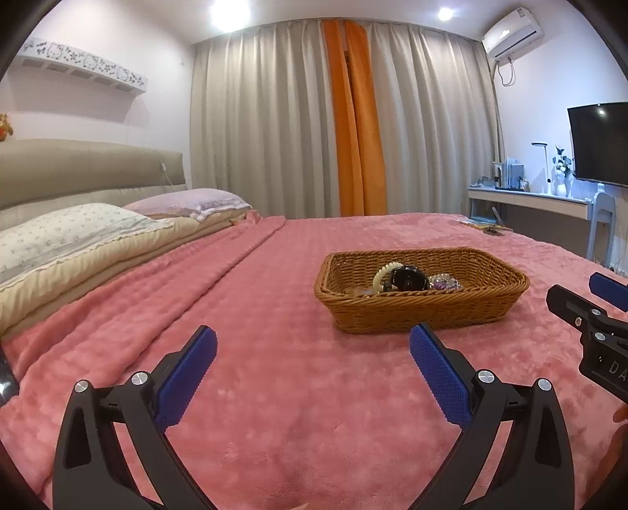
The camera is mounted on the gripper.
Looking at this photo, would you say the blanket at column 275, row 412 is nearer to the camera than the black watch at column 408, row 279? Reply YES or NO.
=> YES
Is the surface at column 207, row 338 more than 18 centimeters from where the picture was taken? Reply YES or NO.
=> NO
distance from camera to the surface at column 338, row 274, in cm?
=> 40.1 centimeters
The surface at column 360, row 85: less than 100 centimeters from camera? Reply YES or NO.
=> NO
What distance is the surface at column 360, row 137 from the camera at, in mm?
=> 1880 millimeters
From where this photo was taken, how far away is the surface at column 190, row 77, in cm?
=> 170.7 centimeters
